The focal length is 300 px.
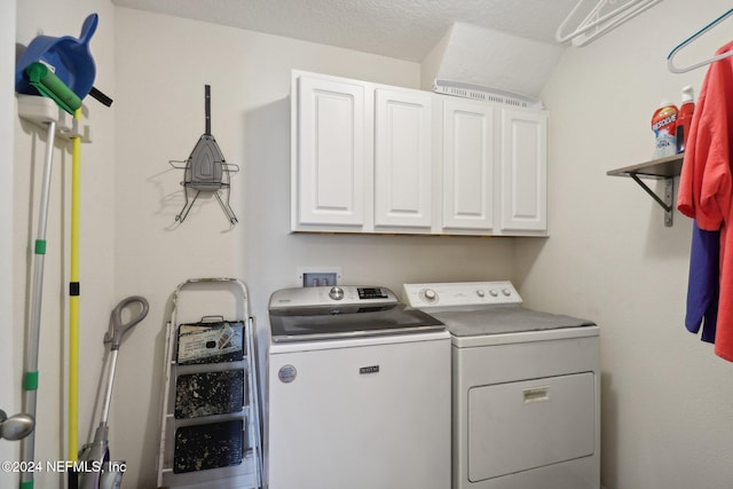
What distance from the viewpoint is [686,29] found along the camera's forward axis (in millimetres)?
1271

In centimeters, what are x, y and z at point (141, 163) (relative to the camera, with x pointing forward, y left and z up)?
(160, 119, 43)

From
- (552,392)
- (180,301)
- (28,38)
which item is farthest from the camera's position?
(180,301)

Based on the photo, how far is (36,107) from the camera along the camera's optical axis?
36.4 inches

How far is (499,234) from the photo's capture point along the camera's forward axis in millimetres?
1847

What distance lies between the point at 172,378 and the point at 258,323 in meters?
0.48

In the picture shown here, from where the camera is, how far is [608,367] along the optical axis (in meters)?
1.58

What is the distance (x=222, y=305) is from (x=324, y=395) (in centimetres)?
88

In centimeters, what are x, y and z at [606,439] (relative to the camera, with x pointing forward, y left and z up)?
(158, -124, -101)

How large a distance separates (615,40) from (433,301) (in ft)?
5.39

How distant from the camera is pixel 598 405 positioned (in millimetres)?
1462

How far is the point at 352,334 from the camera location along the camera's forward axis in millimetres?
1207

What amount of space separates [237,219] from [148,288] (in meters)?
0.58

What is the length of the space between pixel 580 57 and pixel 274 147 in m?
1.83

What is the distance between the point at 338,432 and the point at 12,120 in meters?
1.38

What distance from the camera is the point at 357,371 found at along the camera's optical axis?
47.0 inches

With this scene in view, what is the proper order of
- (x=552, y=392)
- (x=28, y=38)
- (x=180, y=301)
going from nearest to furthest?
(x=28, y=38), (x=552, y=392), (x=180, y=301)

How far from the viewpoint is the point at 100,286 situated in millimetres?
1427

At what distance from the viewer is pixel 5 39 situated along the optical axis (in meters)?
0.78

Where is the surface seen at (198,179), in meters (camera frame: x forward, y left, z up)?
(1.65, 0.91, 0.35)

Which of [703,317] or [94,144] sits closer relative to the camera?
[703,317]

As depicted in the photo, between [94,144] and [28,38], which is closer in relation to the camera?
[28,38]

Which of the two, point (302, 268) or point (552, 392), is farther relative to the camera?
point (302, 268)
